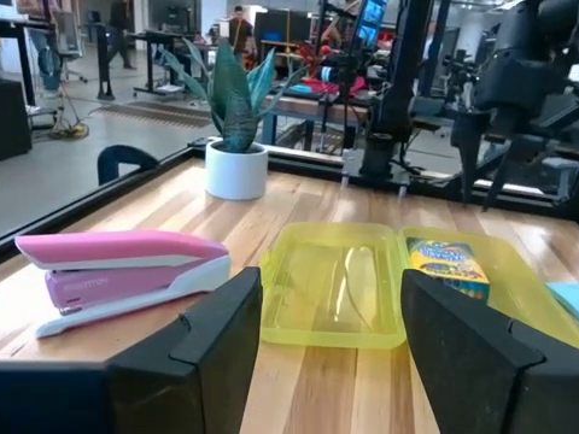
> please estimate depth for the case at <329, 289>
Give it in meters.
The z-distance from the camera to the case at <329, 289> is 0.408 m.
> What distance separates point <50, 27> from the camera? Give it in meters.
Point <50, 27> sits 3.501 m from the camera.
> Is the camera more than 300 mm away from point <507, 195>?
Yes.
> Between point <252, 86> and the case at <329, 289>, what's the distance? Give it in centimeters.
The distance separating point <252, 86> and the case at <329, 289> is roughly 33.0 cm.
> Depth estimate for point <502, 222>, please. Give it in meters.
Measured from the camera, point <502, 222> is 0.630 m away.
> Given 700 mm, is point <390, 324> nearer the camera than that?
Yes.
